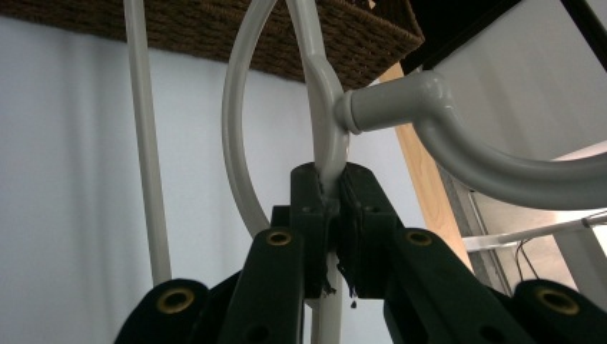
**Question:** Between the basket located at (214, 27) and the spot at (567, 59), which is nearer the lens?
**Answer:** The basket located at (214, 27)

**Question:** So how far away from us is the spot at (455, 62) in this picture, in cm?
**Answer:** 162.2 centimeters

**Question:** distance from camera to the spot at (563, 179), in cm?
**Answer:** 7.2 centimeters

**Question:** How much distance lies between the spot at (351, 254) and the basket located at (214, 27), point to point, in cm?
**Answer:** 27.2 centimeters

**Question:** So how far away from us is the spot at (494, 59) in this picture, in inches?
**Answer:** 58.2 inches

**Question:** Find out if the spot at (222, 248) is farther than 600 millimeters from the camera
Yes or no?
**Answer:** No

